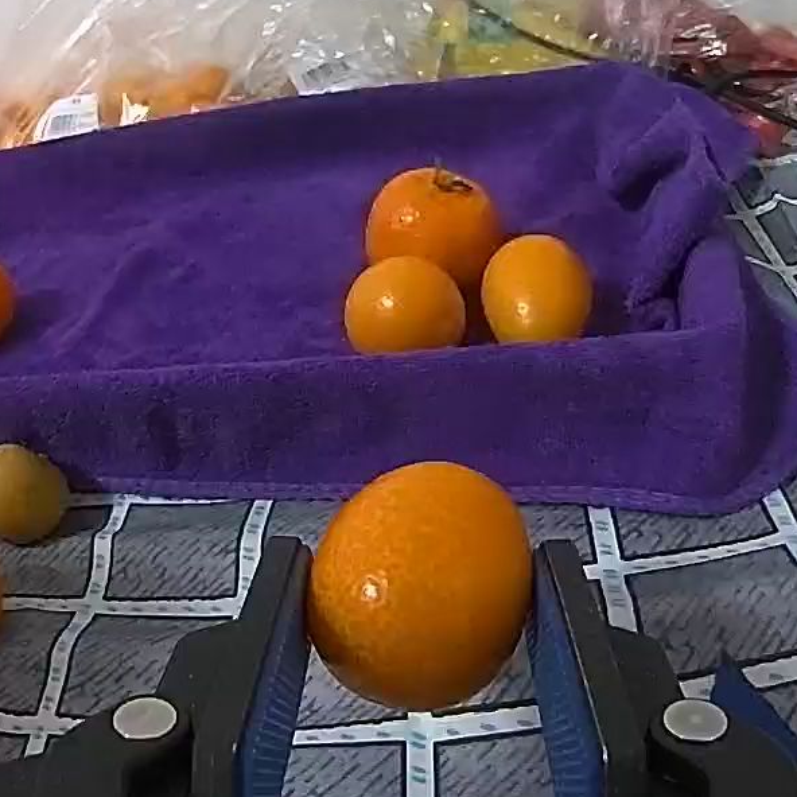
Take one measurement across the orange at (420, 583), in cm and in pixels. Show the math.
Physical span ≈ 3.5 cm
Edges: (396, 707), (445, 463)
Apparent span = √((445 - 396)² + (707 - 463)²) = 249 px
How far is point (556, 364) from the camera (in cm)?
18.7
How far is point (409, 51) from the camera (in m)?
0.386
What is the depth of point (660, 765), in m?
0.074
